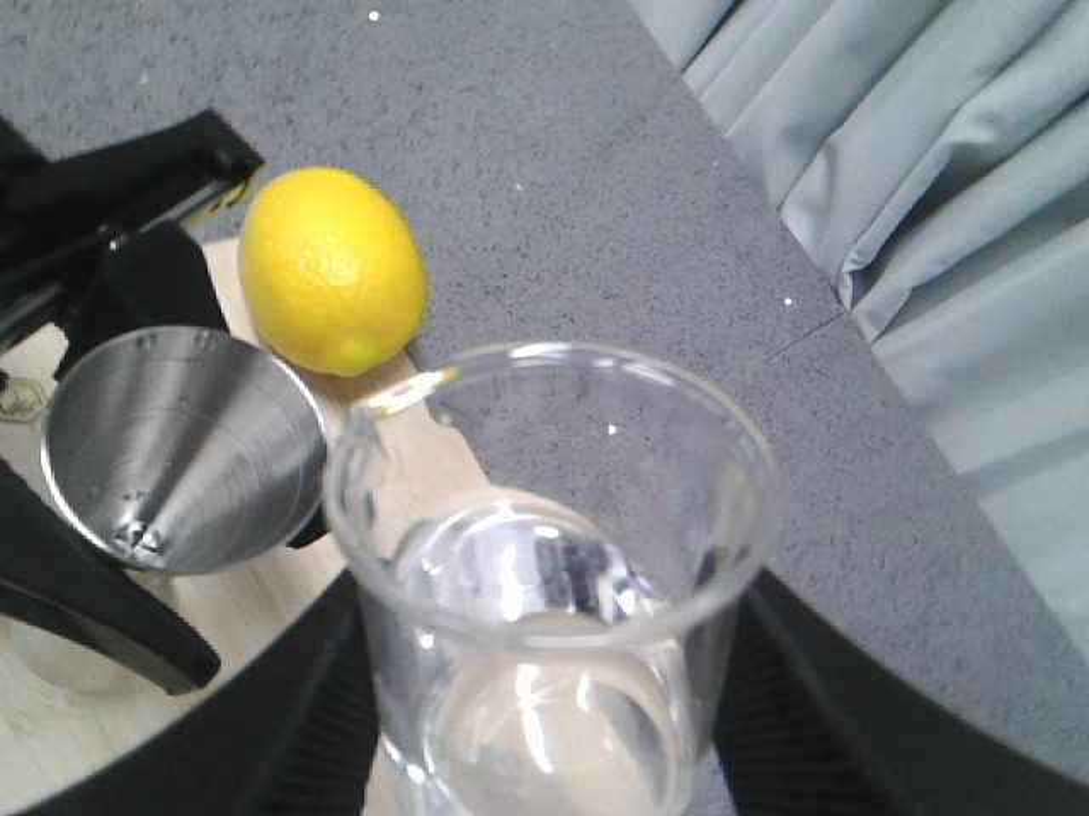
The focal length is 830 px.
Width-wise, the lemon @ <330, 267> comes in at 6 centimeters.
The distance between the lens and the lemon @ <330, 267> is 28 centimeters.
